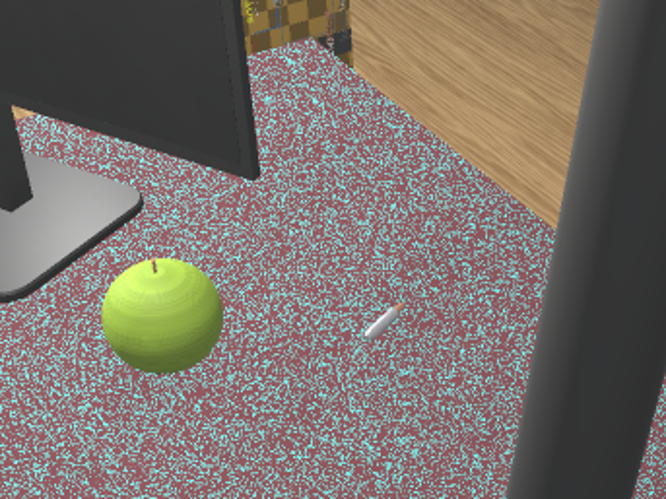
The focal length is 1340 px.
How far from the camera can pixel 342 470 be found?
86.8cm

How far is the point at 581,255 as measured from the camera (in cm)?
44.5

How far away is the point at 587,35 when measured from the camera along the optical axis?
2879 mm

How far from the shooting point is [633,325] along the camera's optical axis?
0.451m

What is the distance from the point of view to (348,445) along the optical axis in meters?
0.887

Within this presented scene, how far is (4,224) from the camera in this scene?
1112 millimetres

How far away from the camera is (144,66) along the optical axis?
92.9 centimetres

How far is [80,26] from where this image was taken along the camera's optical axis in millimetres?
944

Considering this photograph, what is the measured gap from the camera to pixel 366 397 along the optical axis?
925 millimetres

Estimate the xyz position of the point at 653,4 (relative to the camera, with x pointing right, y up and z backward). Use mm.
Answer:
(94, 72, -389)
